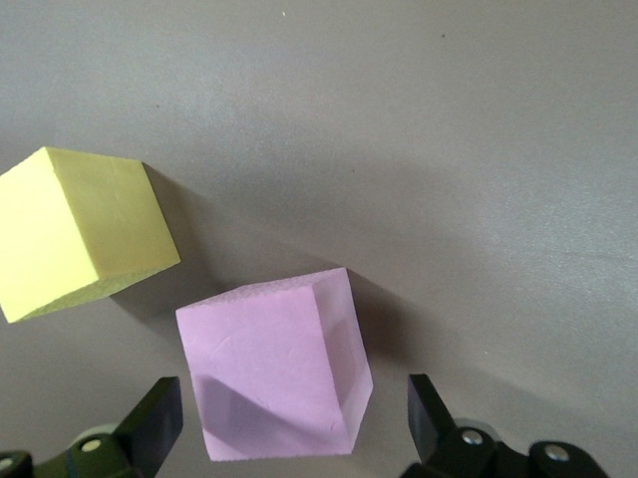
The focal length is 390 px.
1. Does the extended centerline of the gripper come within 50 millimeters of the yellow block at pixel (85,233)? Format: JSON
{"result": false}
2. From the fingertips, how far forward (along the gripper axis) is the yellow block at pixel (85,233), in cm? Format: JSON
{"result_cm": 0.9}
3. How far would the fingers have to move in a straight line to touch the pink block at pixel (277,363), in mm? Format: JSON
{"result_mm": 27}
